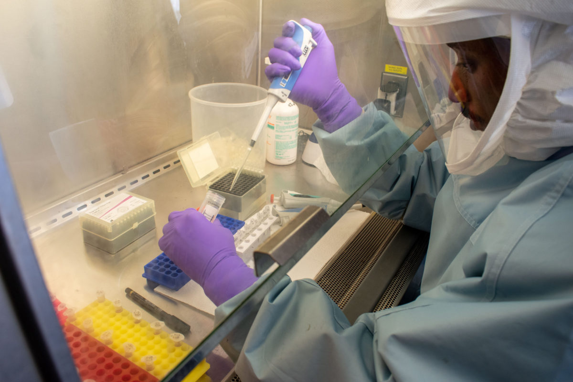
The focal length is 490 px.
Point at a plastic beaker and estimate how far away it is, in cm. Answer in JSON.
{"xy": [230, 118], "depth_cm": 94.2}
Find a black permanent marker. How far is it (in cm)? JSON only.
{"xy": [158, 312], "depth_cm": 69.2}
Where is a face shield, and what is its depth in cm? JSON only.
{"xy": [463, 85], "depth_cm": 73.1}
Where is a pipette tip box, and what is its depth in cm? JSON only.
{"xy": [221, 173], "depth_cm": 92.2}
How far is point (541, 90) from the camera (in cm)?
60.9
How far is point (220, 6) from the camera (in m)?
1.023
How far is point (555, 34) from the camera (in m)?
0.584
